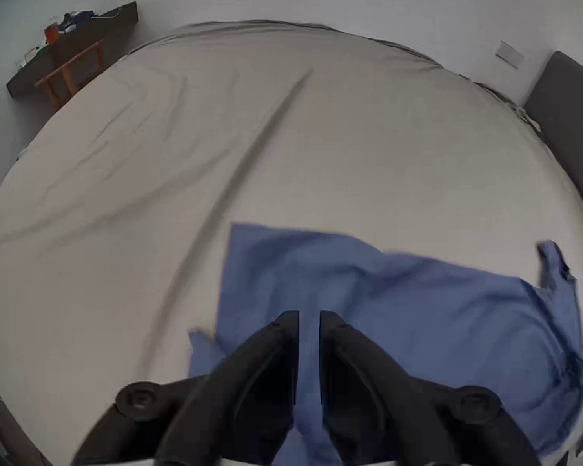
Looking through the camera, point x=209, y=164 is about 10 inches away.
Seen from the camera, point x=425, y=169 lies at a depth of 11 inches.
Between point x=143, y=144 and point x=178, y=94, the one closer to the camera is point x=143, y=144.
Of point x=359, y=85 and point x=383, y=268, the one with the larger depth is point x=359, y=85.
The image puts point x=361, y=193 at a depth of 10 inches.
